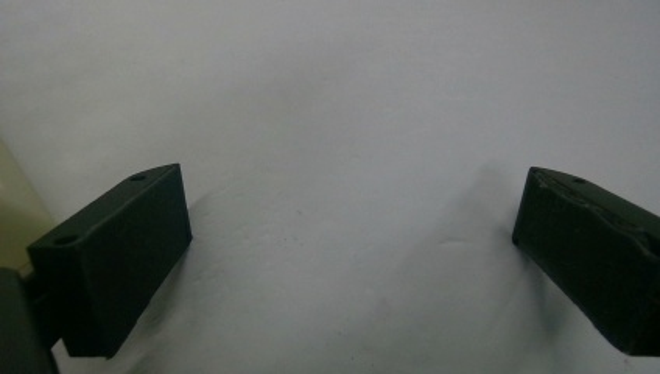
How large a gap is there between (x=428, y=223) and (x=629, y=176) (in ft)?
0.232

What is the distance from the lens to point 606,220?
6.2 centimetres

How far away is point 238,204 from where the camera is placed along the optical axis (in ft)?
0.332

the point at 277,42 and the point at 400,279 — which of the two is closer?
the point at 400,279

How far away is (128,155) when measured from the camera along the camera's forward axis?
0.107 meters

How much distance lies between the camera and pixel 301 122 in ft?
0.373

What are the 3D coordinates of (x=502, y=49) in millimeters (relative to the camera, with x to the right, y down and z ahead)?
(67, -54, 131)

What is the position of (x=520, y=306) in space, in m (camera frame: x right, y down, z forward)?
(0.052, 0.032, 0.092)

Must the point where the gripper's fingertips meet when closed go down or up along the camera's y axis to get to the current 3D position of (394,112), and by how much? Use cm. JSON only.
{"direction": "up", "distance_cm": 2.8}

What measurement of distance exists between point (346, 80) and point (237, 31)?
47 millimetres

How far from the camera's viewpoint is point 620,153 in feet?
0.372

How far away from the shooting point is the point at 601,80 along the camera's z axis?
127 millimetres

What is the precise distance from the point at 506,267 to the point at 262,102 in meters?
0.093

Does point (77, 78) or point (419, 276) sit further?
point (77, 78)

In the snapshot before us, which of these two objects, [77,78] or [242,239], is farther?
[77,78]

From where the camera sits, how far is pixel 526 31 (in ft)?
0.444

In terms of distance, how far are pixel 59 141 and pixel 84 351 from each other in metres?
0.078

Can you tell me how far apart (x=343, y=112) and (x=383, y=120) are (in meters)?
0.014

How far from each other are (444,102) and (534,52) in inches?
1.85

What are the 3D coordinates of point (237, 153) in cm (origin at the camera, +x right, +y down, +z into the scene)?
(-3.0, -1.1, 10.8)

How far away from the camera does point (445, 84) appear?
0.123 m

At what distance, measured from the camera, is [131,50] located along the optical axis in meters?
0.124

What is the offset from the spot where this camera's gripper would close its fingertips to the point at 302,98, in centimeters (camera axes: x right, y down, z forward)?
(-1.9, -3.3, 0.6)

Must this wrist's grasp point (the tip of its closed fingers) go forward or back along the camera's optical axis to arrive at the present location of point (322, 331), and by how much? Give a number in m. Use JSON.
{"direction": "back", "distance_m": 0.024}

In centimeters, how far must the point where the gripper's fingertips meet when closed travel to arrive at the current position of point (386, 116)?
2.8
